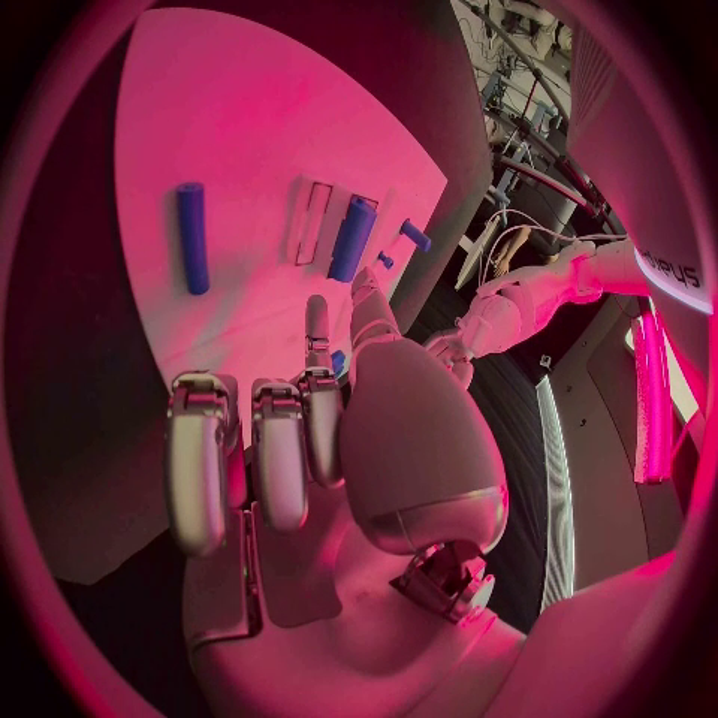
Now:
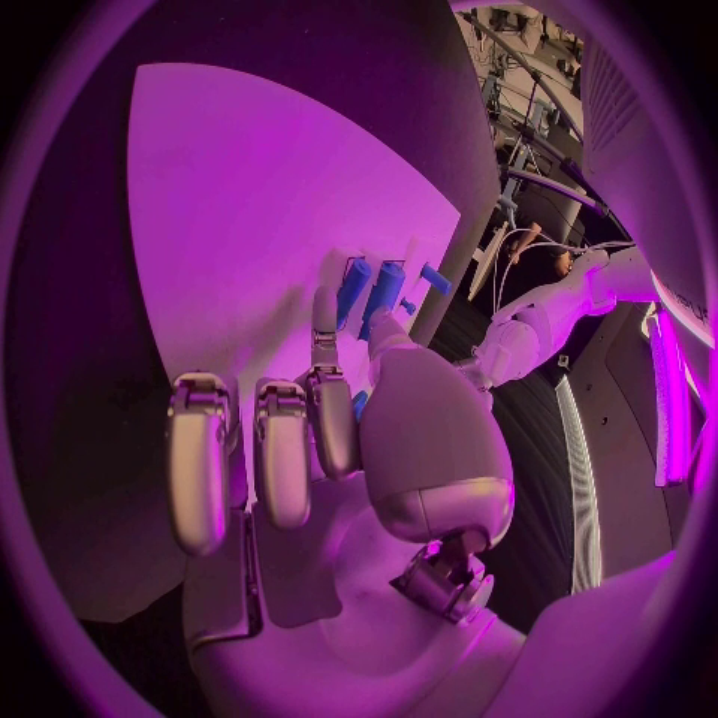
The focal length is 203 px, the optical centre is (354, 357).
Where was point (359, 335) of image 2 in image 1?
[329, 273]
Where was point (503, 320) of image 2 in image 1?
[487, 294]
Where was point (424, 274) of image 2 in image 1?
[404, 230]
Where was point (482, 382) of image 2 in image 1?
[463, 352]
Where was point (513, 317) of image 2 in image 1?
[497, 292]
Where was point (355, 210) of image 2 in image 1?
[333, 141]
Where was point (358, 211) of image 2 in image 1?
[336, 144]
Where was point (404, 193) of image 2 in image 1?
[385, 141]
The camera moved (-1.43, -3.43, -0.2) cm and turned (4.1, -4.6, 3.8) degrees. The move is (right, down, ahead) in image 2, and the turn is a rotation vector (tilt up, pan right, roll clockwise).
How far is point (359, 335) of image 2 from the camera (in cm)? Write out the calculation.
Match in image 1: (329, 273)
Lens distortion: too large to triangulate
Estimated depth ≈ 19.8 cm
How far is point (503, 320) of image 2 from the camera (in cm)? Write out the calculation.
Match in image 1: (487, 294)
Lens distortion: too large to triangulate
Estimated depth ≈ 32.1 cm
